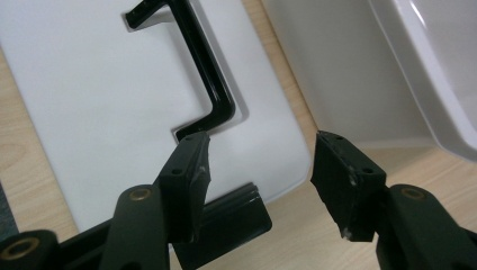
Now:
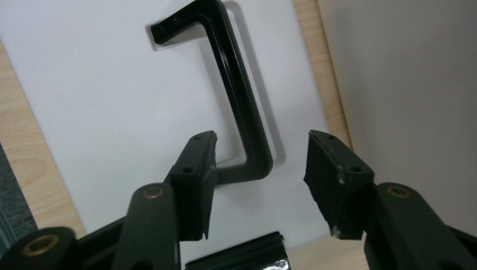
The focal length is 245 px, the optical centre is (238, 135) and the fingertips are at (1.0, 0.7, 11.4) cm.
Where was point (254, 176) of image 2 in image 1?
[221, 121]
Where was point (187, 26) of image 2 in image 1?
[156, 7]
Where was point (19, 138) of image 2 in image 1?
[2, 124]
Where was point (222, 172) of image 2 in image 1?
[192, 125]
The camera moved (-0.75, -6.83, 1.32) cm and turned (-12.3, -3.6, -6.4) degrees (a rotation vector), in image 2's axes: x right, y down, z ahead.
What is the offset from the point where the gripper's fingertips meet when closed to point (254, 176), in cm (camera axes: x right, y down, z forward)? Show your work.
Same point in image 1: (221, 121)
Lens distortion: small
Corrected for the turn = (221, 121) rotated by (12.3, 3.6, 6.4) degrees = (241, 66)
Parallax in y = 66 - 176 = -110 px
Pixels from centre = 66 - 135 = -69 px
Depth = (focal length * move down - pixels from centre * move ahead) / parallax = (245 * (-6.83) - (-69) * 1.32) / (-110) = (-1673.35 - (-91.08)) / (-110) = -1582.27 / (-110) = 14.4 cm
Right of the camera = (x - centre x) * depth / focal length = (254 - 238) * 14.4 / 245 = 0.9 cm
Down from the camera = (y - centre y) * depth / focal length = (176 - 135) * 14.4 / 245 = 2.4 cm
Offset = (right, down, depth) - fingertips = (0.9, 2.4, 14.4) - (1.0, 0.7, 11.4) = (-0.1, 1.7, 3.0) cm
Between the fingers? no
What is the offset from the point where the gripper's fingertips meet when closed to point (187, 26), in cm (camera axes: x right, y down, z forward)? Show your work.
Same point in image 1: (156, 7)
Lens distortion: small
Corrected for the turn = (156, 7) rotated by (12.3, 3.6, 6.4) degrees = (181, -76)
Parallax in y = -76 - 26 = -102 px
Pixels from centre = -76 - 135 = -211 px
Depth = (focal length * move down - pixels from centre * move ahead) / parallax = (245 * (-6.83) - (-211) * 1.32) / (-102) = (-1673.35 - (-278.52)) / (-102) = -1394.83 / (-102) = 13.7 cm
Right of the camera = (x - centre x) * depth / focal length = (187 - 238) * 13.7 / 245 = -2.9 cm
Down from the camera = (y - centre y) * depth / focal length = (26 - 135) * 13.7 / 245 = -6.1 cm
Offset = (right, down, depth) - fingertips = (-2.9, -6.1, 13.7) - (1.0, 0.7, 11.4) = (-3.9, -6.8, 2.3) cm
Between the fingers? no
